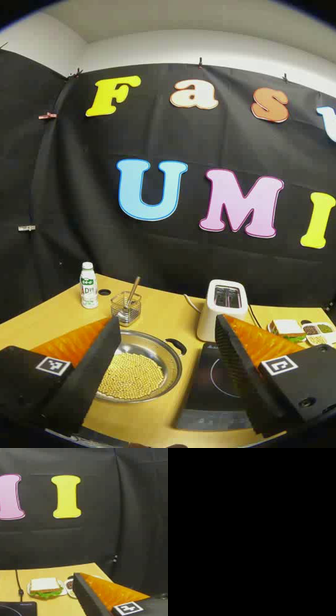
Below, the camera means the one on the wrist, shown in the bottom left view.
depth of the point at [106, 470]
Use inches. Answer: Maybe 34.3 inches.
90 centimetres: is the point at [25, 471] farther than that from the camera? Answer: No
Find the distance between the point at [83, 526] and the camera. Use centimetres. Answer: Estimated at 88.9 centimetres.
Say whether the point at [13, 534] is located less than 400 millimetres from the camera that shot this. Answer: No
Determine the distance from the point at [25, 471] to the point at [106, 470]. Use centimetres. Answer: Around 48.0 centimetres, point to point.
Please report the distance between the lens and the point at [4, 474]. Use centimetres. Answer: The point at [4, 474] sits about 65.5 centimetres away.
